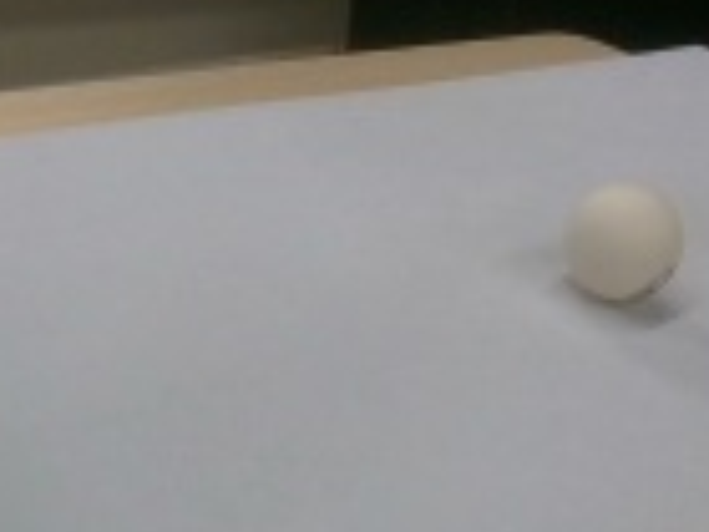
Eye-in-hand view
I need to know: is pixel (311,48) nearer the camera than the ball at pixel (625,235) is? No.
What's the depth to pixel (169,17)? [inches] 66.1 in.
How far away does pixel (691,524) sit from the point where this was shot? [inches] 11.2 in.
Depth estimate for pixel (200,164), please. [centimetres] 43.8 cm.
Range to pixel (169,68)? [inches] 67.6 in.
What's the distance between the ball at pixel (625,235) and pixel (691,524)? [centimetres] 10.9 cm.
